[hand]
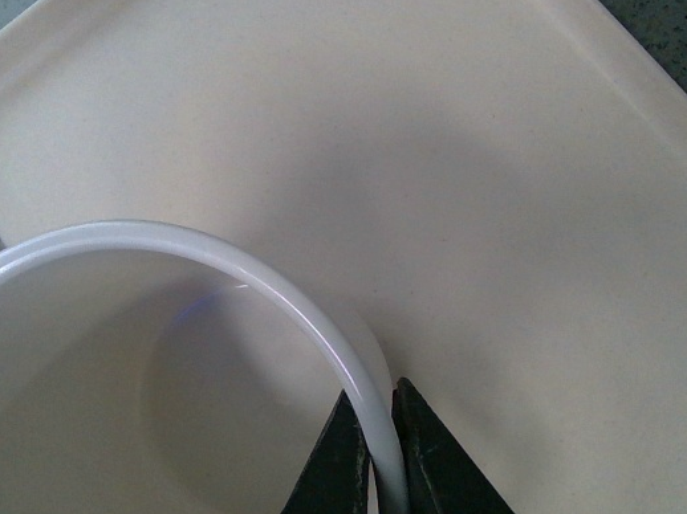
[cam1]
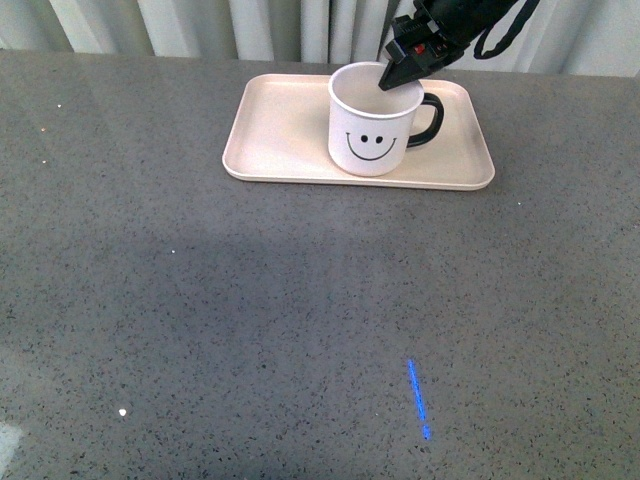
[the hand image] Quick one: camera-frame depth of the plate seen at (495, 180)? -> About 178 millimetres
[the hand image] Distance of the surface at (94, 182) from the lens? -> About 186 millimetres
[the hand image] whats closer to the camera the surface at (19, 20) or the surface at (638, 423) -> The surface at (638, 423)
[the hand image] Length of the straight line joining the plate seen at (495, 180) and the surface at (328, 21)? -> About 82 millimetres
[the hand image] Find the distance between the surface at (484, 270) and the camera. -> About 174 millimetres
